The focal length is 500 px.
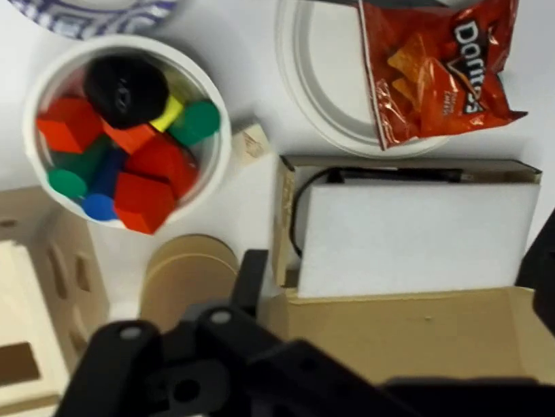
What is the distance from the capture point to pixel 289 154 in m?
0.484

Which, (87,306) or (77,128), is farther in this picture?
(87,306)

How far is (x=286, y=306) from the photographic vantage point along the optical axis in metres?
0.487

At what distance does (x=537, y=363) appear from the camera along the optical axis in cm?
51.4

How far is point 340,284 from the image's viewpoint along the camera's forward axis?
481 millimetres

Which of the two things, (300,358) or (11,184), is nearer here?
(300,358)

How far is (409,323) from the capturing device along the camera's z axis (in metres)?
0.507

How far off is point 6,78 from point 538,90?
0.496 m

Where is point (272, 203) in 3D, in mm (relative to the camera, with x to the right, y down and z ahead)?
(-5, -5, 497)

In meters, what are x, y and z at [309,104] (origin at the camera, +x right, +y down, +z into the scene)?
(0.029, -0.094, 0.452)

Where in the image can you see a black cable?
[292,219]

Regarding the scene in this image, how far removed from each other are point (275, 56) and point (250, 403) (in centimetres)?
39.3

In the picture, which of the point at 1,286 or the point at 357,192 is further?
the point at 357,192

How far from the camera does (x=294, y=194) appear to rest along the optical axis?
45.0 cm

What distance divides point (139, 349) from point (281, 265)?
14.75 inches

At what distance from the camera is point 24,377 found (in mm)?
364

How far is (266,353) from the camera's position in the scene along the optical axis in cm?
9.7

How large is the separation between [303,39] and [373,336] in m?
0.294
